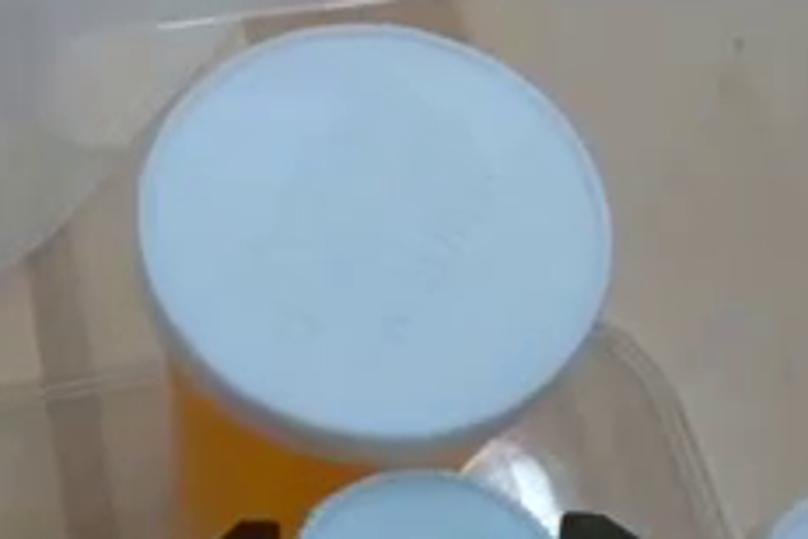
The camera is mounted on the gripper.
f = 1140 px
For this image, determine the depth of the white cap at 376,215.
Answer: Looks like 10.3 centimeters.
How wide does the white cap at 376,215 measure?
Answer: Around 4.3 centimeters across.
